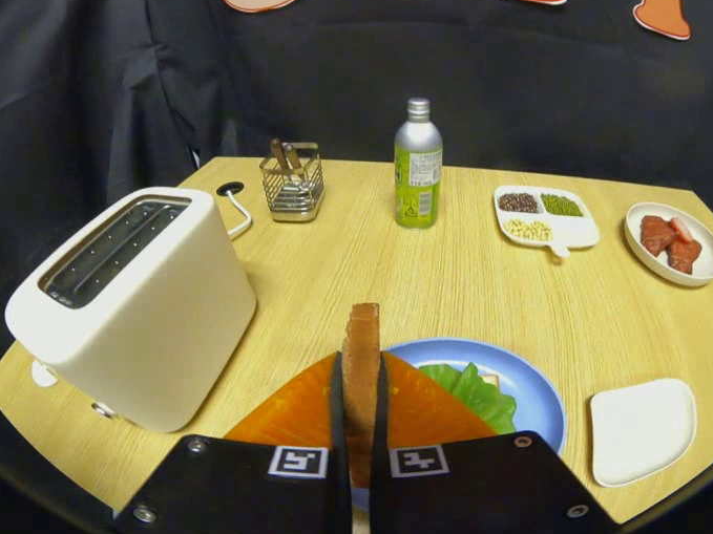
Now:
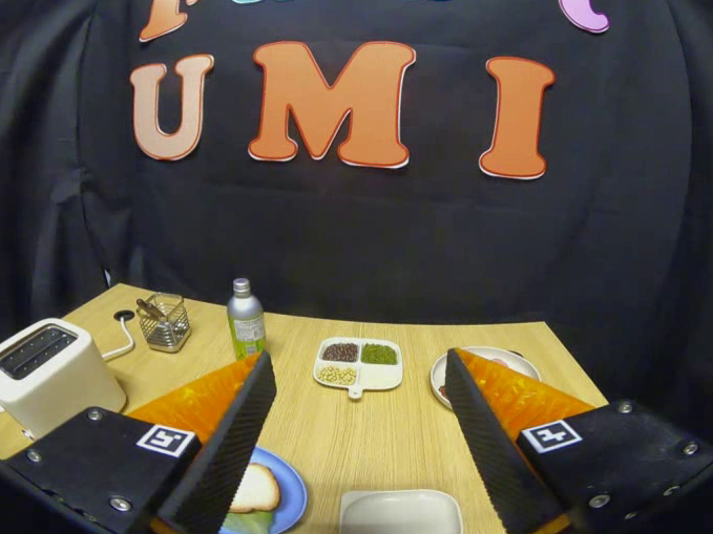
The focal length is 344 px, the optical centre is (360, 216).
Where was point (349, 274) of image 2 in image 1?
[504, 124]
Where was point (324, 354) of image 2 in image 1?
[502, 204]
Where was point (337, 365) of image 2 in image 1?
[522, 218]
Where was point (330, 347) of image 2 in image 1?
[504, 197]
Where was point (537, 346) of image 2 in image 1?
[698, 214]
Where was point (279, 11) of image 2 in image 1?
out of view
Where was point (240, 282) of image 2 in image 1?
[419, 102]
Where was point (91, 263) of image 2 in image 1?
[176, 146]
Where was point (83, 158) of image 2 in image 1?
[157, 36]
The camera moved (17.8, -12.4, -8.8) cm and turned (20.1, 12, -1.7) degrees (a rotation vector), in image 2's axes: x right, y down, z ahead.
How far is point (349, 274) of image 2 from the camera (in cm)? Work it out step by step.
Same point in image 1: (504, 124)
Lens distortion: too large to triangulate
Estimated depth ≈ 79.4 cm
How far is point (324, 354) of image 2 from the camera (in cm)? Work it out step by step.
Same point in image 1: (502, 204)
Lens distortion: too large to triangulate
Estimated depth ≈ 58.6 cm
